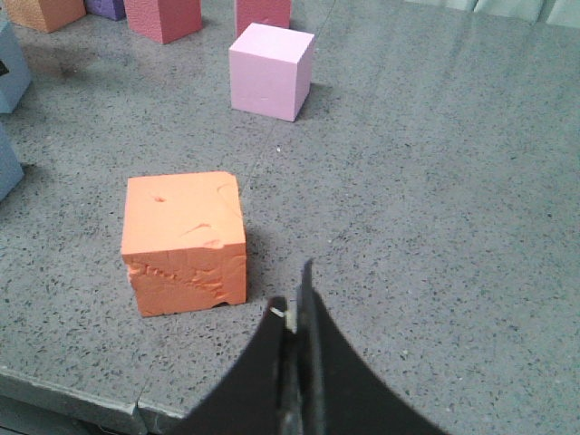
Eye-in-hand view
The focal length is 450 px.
Were the wrist camera rolled upside down about its lens axis, would the block seen at 184,236 show up to the right or left of the orange cube seen at 47,15?
Left.

Turn the image a quarter turn anticlockwise: which of the orange cube seen at 47,15 or the block seen at 184,236 is then nearer the right-hand edge?
The block.

If I push the orange cube seen at 47,15 from its right side, will it move toward the centre or away from the centre of the photo?
Away from the centre.

Would the centre of the photo get closer to the block seen at 184,236 if the block seen at 184,236 were nudged slightly leftward?
No.

Moving at the same steady speed straight from the camera, which could the gripper reach last, the block seen at 184,236 or the orange cube seen at 47,15?
The orange cube.

Ranking the objects by how close they appear to the image's bottom edge, closest first, does the block seen at 184,236 rank above the orange cube seen at 47,15?
Yes.

